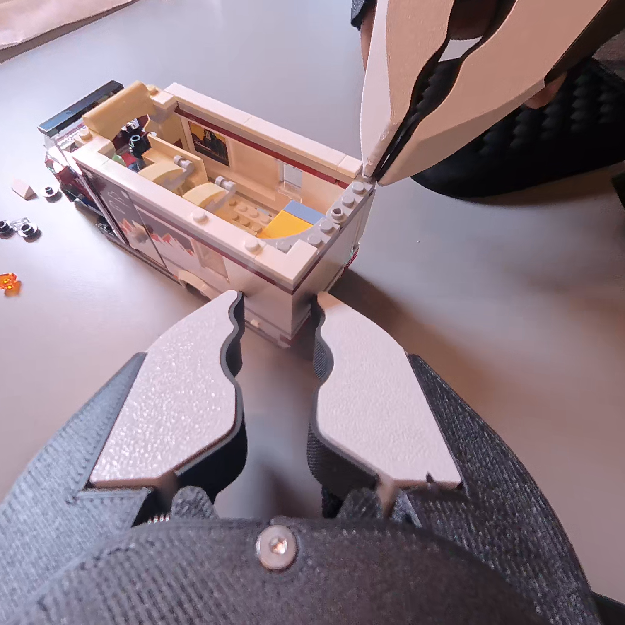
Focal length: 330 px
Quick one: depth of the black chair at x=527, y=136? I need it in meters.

Somewhere near 0.23 meters.

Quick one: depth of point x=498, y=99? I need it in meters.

Somewhere near 0.12 meters.

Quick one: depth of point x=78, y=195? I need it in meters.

Somewhere near 0.18 meters.

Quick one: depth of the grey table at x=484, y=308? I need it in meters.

Somewhere near 0.19 meters.

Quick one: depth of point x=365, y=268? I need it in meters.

Somewhere near 0.20 meters.

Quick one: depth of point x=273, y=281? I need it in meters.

Somewhere near 0.12 meters.

